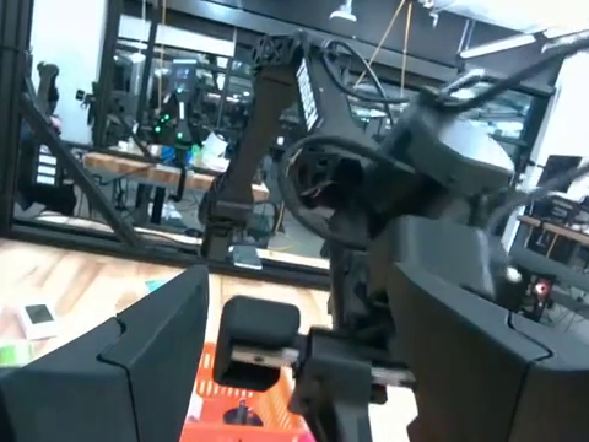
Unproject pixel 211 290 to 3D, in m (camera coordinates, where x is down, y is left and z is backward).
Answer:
(0.109, 0.132, -0.629)

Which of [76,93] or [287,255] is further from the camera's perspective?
[76,93]

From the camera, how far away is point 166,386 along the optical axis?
74 millimetres

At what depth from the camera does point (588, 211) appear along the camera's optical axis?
3258 mm

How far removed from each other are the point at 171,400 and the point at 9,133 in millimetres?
678

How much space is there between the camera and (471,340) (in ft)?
0.24

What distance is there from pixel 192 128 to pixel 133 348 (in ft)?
6.27

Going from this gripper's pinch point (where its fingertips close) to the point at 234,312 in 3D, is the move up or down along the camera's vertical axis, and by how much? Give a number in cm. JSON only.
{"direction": "down", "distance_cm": 2.8}

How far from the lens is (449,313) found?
7.9cm

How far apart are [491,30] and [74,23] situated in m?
3.94

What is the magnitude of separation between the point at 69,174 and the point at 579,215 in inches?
147.84

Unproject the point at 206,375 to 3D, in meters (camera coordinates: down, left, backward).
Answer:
(0.149, 0.085, -0.384)

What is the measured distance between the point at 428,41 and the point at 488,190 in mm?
4557

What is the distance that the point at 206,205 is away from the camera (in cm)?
68.8

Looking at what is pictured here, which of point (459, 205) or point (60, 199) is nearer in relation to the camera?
point (459, 205)

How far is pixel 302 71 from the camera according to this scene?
1.347ft

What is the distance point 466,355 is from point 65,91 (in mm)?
2684

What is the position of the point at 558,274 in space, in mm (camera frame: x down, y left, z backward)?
(397, -1965, -3088)

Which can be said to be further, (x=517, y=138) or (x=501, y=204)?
(x=517, y=138)

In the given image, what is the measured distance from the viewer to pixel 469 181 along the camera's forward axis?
0.705ft

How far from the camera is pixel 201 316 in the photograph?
0.10 m

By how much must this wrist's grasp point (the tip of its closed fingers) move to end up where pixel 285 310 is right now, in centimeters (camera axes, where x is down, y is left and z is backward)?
(2.9, 0.9, -10.1)

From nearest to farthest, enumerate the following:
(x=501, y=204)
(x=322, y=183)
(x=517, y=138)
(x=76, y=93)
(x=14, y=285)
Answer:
(x=501, y=204)
(x=322, y=183)
(x=14, y=285)
(x=76, y=93)
(x=517, y=138)

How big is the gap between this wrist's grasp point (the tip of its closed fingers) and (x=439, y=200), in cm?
14.2

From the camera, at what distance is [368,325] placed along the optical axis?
0.22m

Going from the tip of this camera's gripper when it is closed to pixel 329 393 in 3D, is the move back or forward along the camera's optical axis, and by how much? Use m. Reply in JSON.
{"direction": "forward", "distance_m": 0.083}

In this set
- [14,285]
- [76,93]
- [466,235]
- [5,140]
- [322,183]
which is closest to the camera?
[466,235]
